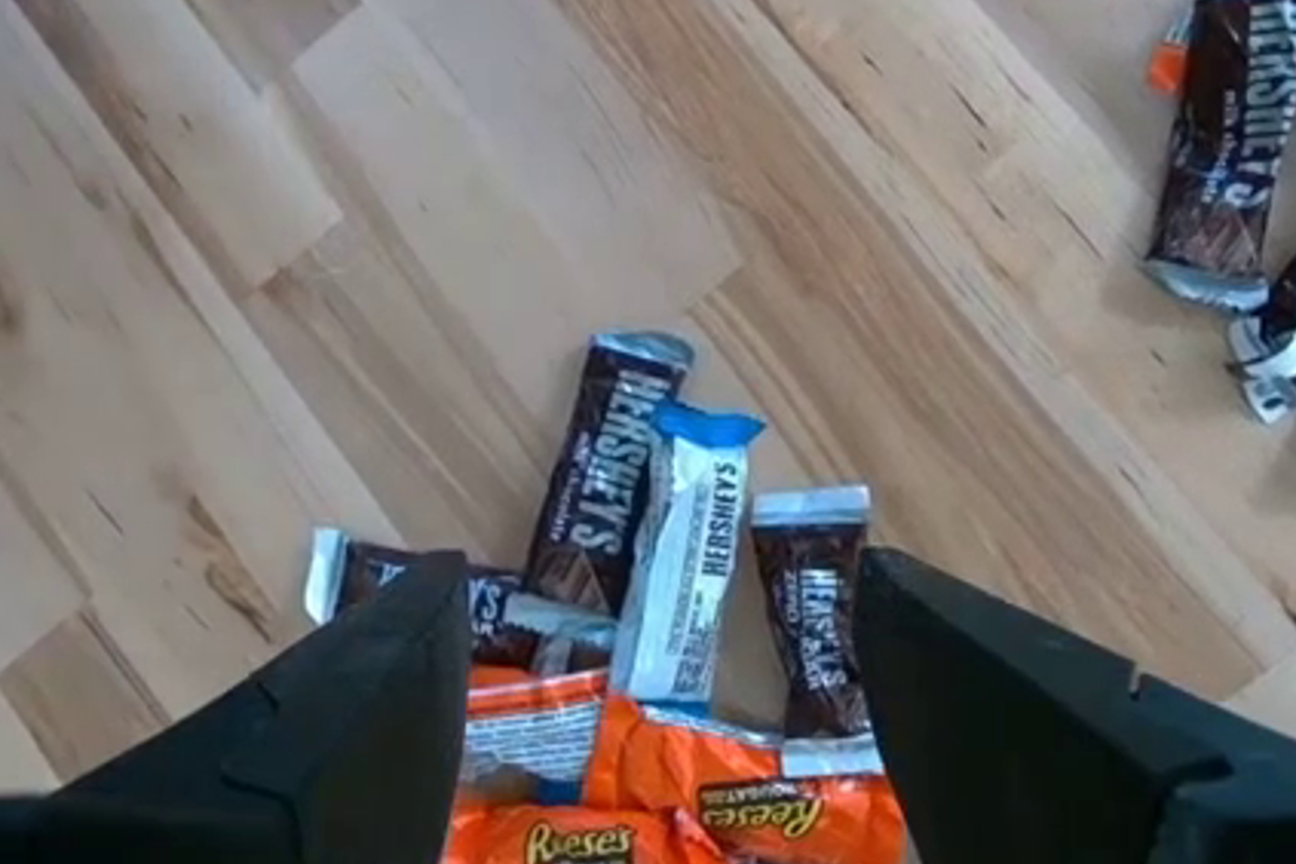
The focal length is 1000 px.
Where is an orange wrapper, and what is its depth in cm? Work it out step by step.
Pixel: (819, 822)
Edges: (730, 851), (770, 735)
Size in pixels = √((770 - 730)² + (851 - 735)²) = 123 px
Physical size ≈ 3.1 cm
Depth = focal length × physical size / size in pixels = 1000 × 3.1 / 123 = 25.2 cm
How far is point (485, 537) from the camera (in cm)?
29.0
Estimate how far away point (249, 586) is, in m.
0.299
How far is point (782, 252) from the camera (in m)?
0.283
